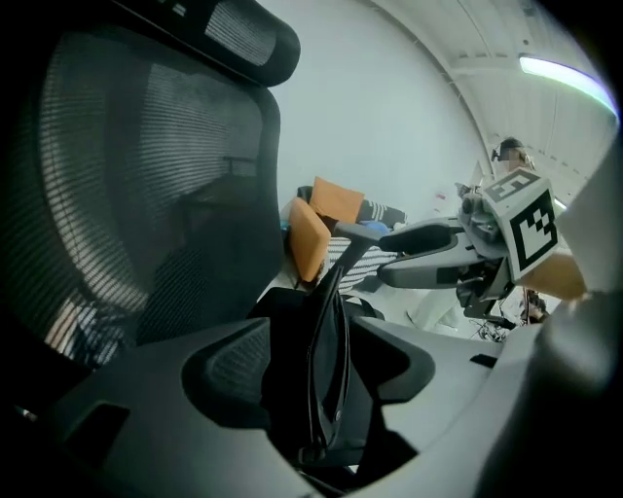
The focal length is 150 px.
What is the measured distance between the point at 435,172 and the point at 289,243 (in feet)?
7.69

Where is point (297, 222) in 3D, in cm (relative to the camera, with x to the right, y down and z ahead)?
(-9.8, -20.8, 120.3)

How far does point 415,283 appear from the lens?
0.13m

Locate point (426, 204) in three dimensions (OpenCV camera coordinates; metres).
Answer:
(1.908, -0.696, 1.982)

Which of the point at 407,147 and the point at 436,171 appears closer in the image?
the point at 407,147

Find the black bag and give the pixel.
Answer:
(326, 359)

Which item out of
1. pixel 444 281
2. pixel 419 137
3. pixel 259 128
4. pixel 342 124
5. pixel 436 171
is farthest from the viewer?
pixel 436 171

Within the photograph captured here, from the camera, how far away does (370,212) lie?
64.75 inches

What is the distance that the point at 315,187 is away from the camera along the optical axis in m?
1.23

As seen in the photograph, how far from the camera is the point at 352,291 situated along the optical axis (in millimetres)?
1274

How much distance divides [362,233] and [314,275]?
2.199 feet

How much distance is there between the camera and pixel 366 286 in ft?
4.16

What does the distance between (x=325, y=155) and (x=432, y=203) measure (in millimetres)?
2083

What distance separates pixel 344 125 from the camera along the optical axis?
42.64 inches

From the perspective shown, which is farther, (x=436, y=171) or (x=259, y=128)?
(x=436, y=171)

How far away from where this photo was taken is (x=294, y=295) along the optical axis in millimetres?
503

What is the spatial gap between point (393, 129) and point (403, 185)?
713 mm

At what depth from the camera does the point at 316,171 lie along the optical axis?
1.28 m
